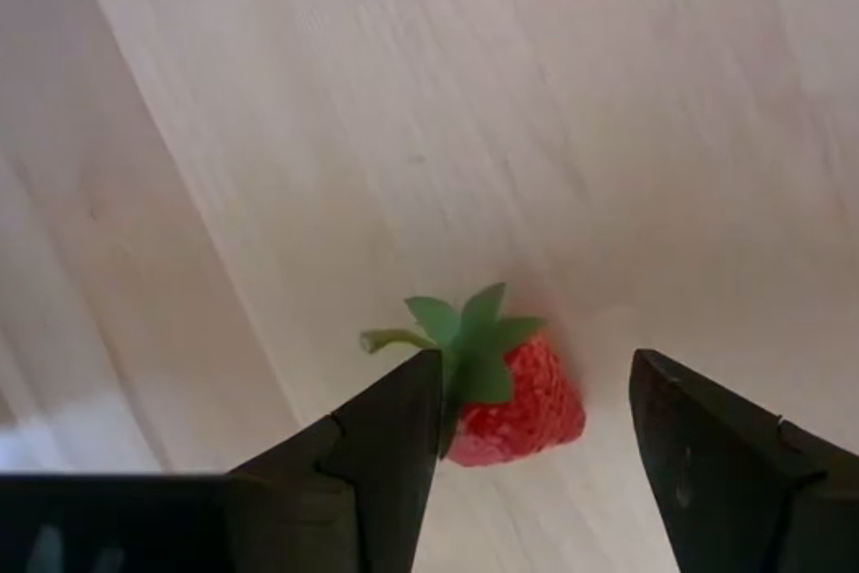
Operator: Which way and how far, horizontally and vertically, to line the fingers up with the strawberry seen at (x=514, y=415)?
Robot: Left: 0.5 centimetres, then down: 1.3 centimetres
